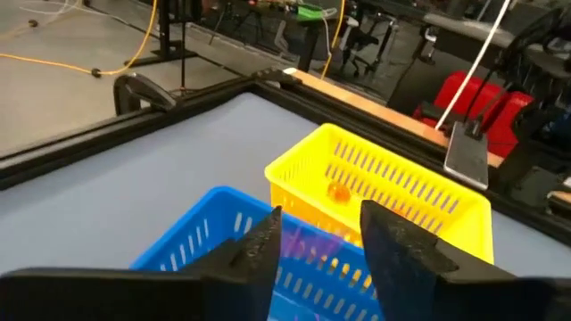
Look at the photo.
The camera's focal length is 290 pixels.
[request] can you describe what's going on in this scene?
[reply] a dark two-fingered gripper is over a grey table with a blue basket and a yellow basket on it. the yellow basket has a small orange item inside. behind the table there are cables on the floor, some chairs and other equipment.
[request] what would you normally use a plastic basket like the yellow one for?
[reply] it's normally used for holding and sorting small items.
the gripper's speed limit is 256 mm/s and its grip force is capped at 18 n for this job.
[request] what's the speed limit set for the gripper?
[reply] the gripper's speed limit is 256 mm/s.
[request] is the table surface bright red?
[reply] no, it's grey
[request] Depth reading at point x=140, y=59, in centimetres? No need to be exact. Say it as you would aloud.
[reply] two hundred forty-three centimetres
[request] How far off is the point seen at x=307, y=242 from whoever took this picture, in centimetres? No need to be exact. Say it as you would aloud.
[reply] seventeen centimetres
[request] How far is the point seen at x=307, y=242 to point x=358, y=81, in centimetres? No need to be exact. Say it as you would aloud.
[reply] three hundred forty centimetres
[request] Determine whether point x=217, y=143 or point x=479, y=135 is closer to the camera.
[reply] point x=217, y=143
